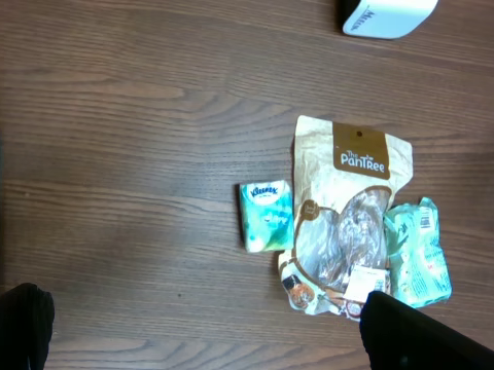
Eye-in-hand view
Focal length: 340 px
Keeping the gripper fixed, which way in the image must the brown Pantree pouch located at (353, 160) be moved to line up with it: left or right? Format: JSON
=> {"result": "left"}
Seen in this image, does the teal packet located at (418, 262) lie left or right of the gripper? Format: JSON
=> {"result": "right"}
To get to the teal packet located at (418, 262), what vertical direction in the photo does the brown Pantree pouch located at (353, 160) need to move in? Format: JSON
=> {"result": "down"}
